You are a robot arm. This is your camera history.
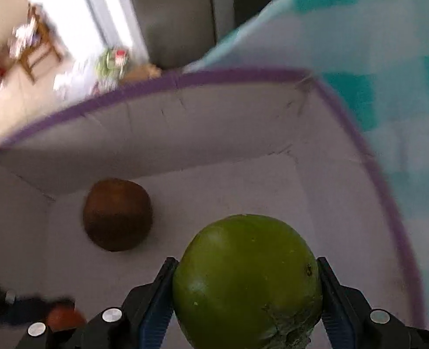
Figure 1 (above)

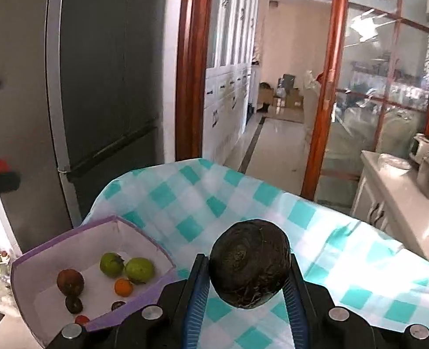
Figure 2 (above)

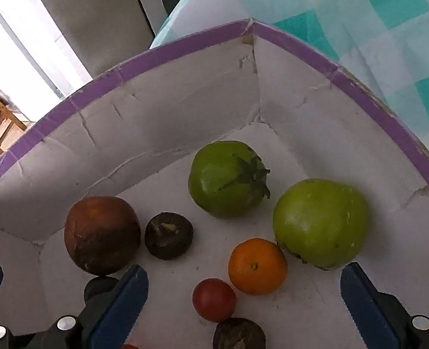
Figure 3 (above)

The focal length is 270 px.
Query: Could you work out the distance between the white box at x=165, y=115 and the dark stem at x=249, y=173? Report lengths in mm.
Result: 86 mm
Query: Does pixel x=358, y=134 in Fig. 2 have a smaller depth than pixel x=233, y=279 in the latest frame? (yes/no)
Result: no
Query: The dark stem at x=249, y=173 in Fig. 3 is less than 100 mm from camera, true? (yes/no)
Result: no
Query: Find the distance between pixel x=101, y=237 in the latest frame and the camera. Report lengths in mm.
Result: 185 mm
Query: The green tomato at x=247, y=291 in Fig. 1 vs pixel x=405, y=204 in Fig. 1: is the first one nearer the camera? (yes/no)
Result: yes
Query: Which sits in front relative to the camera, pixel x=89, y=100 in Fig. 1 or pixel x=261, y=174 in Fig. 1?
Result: pixel x=89, y=100 in Fig. 1
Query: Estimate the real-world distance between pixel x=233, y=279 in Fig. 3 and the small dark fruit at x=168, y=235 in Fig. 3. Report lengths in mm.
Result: 61 mm
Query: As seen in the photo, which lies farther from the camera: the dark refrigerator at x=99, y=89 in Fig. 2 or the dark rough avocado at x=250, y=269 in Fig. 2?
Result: the dark refrigerator
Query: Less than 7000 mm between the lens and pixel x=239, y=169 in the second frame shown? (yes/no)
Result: yes
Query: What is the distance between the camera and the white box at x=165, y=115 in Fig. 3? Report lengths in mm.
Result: 217 mm
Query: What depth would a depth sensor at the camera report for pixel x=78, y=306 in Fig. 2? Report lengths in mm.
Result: 481 mm
